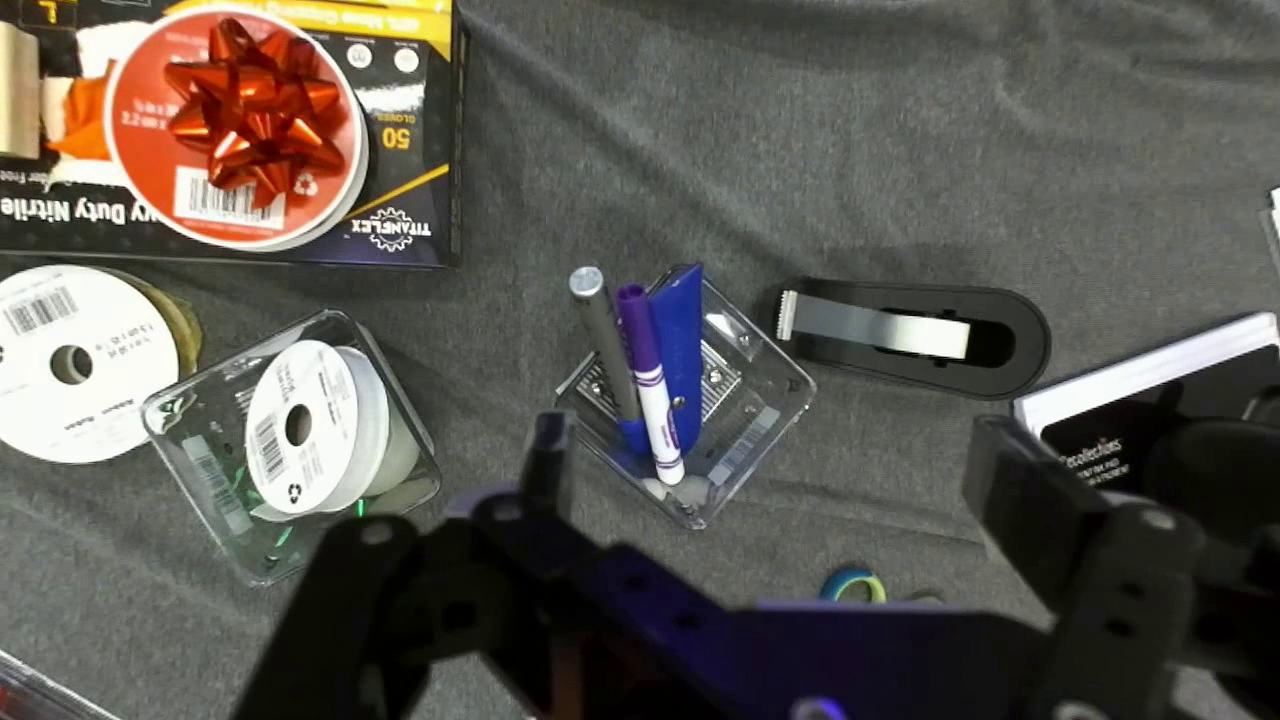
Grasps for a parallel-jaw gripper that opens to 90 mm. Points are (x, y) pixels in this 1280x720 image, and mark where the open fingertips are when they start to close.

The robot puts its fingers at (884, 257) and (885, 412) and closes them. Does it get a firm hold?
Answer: Yes

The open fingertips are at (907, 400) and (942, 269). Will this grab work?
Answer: Yes

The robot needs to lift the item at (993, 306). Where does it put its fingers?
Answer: [[877, 397], [903, 264]]

